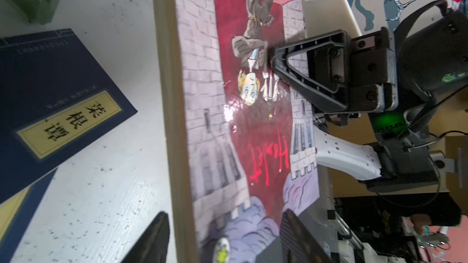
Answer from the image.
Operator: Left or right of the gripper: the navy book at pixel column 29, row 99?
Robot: left
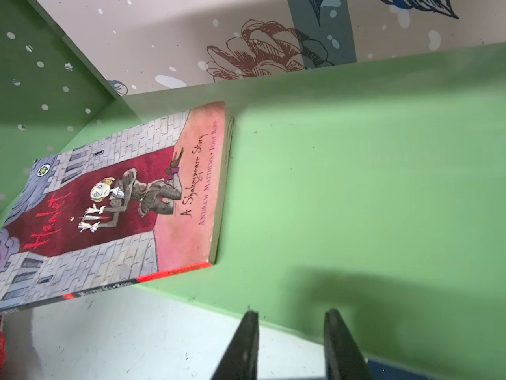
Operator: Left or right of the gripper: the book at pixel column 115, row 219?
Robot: left
